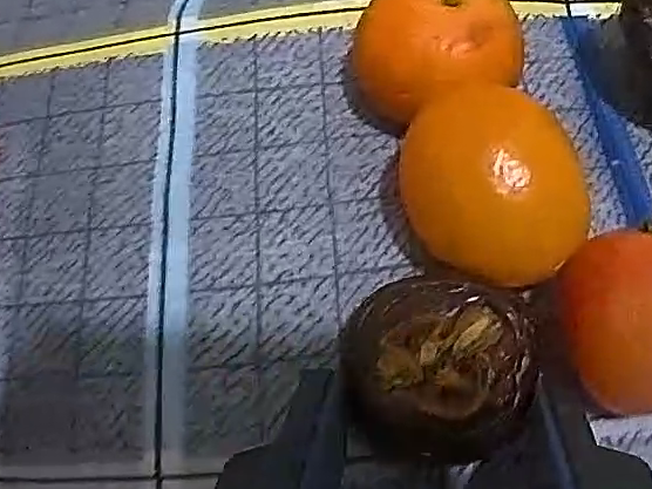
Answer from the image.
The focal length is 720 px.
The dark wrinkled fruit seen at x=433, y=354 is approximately 3.2 cm in width.
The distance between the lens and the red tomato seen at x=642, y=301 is 11.3 cm.
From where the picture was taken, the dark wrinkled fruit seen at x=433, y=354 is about 11.4 cm away.
